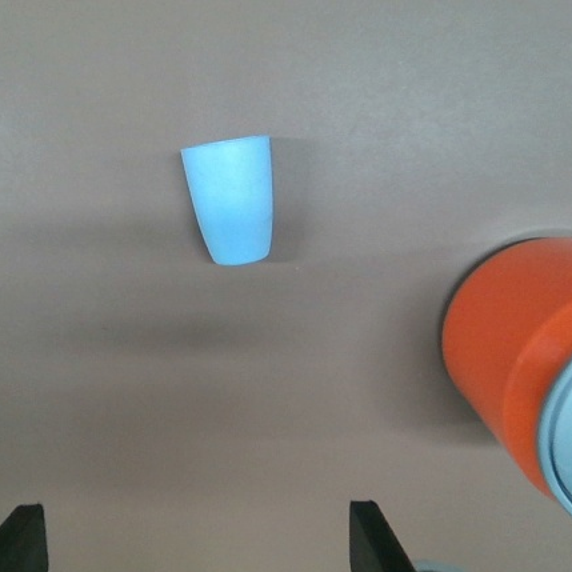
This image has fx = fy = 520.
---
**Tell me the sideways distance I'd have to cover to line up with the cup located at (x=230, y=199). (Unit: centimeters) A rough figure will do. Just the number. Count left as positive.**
-1

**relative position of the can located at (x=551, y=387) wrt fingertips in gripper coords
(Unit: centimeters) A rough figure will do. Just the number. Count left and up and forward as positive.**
[-21, +0, +15]

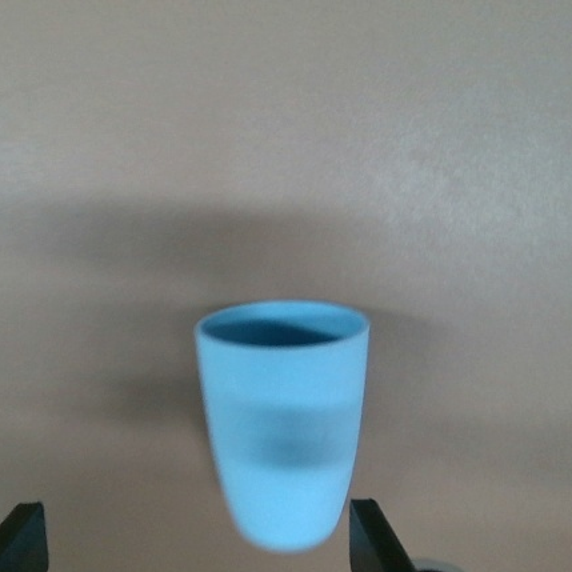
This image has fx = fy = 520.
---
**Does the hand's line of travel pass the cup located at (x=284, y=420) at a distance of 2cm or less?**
No.

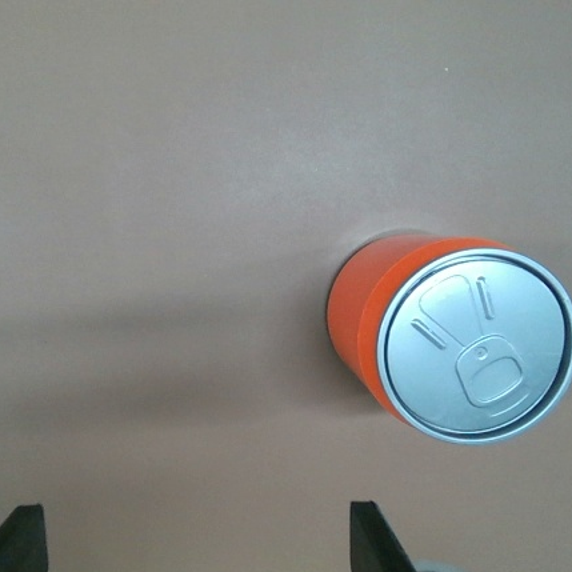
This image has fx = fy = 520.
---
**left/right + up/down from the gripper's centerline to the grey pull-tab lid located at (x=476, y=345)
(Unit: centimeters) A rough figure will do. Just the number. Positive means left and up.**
[-21, +1]

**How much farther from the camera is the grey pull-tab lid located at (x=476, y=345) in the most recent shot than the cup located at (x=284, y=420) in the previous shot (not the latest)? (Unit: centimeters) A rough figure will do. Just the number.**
21

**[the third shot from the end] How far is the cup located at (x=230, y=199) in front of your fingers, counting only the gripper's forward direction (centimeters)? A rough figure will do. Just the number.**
28

